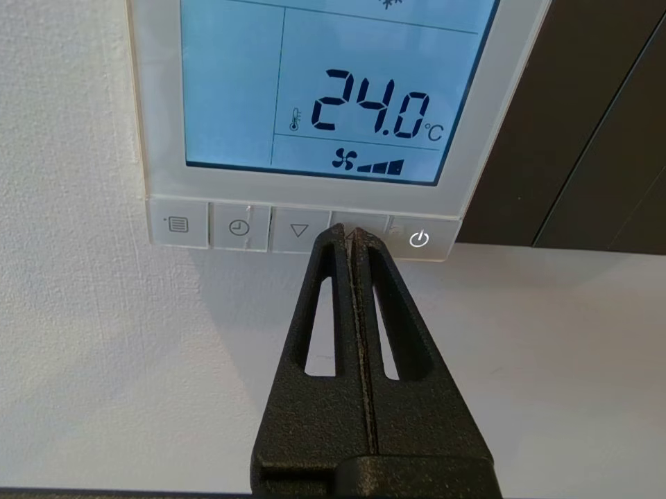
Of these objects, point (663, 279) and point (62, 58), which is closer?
point (62, 58)

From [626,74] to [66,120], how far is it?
0.14m

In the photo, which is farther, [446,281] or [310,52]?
[446,281]

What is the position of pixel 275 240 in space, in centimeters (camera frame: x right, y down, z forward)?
(-1.6, -0.2, 12.2)

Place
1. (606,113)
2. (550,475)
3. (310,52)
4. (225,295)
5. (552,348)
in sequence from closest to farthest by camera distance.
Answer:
1. (310,52)
2. (606,113)
3. (225,295)
4. (552,348)
5. (550,475)

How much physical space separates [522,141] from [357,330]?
69 mm

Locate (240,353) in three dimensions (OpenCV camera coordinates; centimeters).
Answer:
(-3.6, 4.0, 17.0)

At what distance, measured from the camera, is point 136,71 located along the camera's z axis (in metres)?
0.09

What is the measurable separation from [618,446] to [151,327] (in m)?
0.24

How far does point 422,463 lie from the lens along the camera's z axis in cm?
6.7

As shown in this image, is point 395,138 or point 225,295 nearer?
point 395,138

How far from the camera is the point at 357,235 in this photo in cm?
11.9

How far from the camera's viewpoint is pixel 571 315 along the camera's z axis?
174 mm

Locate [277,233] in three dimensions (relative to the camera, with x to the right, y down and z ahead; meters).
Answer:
(-0.015, -0.004, 0.120)

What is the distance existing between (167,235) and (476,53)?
0.284 ft

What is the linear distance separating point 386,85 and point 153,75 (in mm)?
50

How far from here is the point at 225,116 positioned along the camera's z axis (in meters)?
0.10

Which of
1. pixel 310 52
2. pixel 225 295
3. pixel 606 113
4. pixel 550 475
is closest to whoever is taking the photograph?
pixel 310 52

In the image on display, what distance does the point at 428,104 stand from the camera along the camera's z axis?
0.10m

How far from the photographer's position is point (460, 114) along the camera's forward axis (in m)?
0.11

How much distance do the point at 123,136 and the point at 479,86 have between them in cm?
9.0

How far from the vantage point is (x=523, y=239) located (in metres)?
0.14

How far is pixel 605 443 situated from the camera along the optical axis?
235 mm
